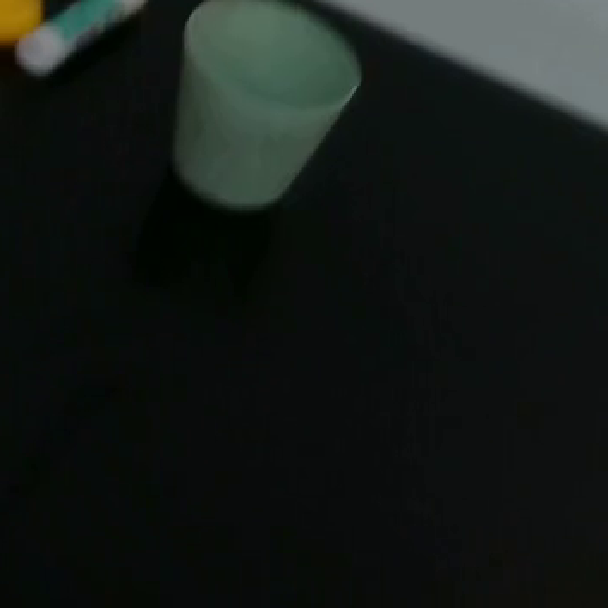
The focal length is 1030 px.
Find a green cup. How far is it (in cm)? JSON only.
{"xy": [268, 79], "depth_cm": 58.2}
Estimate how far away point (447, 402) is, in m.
0.544
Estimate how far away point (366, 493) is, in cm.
48.9
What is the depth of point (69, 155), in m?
0.549
